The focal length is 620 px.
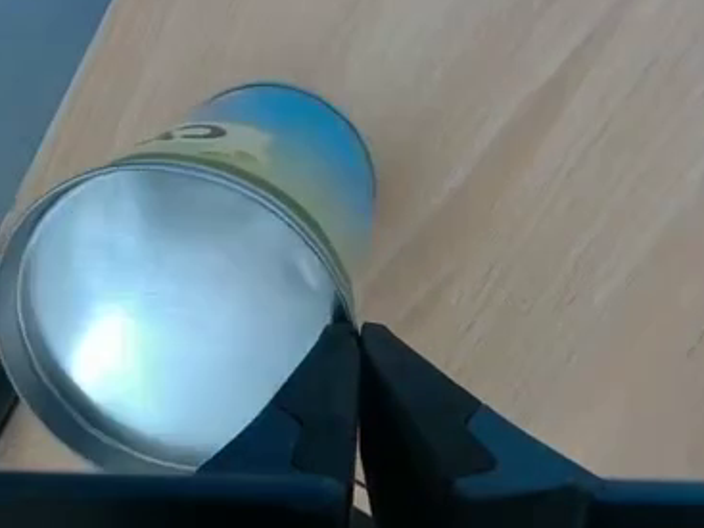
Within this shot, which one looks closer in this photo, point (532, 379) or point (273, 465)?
point (273, 465)

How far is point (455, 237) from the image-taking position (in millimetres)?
211

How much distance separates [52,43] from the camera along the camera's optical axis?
115.4 centimetres

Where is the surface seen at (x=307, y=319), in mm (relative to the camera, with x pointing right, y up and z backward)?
(-9, -10, -118)

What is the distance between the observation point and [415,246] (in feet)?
0.695

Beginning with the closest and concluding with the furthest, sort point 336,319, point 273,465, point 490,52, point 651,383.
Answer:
point 273,465
point 336,319
point 490,52
point 651,383

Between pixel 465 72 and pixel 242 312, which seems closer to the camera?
pixel 242 312

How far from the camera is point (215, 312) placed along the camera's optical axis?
118mm

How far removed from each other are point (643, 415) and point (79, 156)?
1.077 feet

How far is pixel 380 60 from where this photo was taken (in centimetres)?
20.3

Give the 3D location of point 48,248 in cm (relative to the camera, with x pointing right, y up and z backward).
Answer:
(-5.9, 0.3, -11.5)

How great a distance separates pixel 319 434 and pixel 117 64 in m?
0.182

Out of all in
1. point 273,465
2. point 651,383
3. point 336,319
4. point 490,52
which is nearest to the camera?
point 273,465

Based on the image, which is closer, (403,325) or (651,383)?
(403,325)

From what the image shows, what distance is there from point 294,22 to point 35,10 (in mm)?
1197

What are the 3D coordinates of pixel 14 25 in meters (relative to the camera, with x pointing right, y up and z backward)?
(-0.671, 0.472, -1.154)

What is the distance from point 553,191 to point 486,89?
39 millimetres

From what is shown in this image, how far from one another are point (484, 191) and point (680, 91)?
66 millimetres

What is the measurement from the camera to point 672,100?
20.1 centimetres

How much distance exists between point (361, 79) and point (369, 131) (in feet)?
0.056

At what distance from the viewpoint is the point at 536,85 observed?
0.202 metres

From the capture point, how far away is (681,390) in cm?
36.6

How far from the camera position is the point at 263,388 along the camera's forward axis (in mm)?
122
